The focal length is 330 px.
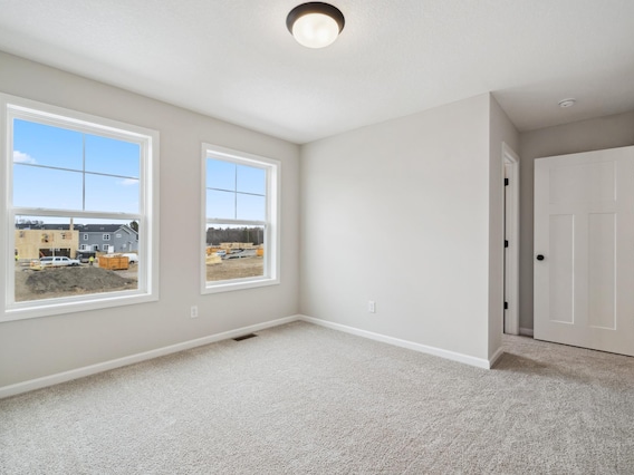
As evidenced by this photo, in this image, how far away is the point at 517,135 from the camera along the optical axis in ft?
13.3

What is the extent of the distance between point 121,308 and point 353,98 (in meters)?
2.98

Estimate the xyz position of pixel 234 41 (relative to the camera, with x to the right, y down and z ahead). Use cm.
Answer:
(-57, -137, 229)

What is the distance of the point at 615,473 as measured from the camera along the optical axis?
168 centimetres

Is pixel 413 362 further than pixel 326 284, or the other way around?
pixel 326 284

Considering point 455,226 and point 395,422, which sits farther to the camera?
point 455,226

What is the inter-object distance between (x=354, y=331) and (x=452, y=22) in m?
3.27

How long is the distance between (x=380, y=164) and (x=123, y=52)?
265 centimetres

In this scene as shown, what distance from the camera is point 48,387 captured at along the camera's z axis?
2589 millimetres

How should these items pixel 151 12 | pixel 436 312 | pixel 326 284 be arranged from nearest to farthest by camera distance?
pixel 151 12
pixel 436 312
pixel 326 284

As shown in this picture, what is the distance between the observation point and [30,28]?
2164 millimetres

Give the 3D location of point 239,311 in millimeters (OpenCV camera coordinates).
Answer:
(-955, 914, 4035)

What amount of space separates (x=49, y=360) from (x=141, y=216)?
55.5 inches

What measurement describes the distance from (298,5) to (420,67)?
1.16 metres

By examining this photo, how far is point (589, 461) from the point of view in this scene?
178 cm

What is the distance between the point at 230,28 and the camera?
2.14 metres

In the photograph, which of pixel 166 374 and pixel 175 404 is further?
pixel 166 374

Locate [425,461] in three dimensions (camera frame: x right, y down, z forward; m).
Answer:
(0.59, 1.21, 1.77)

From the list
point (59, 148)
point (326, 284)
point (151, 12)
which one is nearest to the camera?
point (151, 12)

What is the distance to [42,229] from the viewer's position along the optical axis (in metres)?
2.72

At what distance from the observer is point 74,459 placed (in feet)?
5.83

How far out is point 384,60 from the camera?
2520mm

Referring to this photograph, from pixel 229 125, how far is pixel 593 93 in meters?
3.71
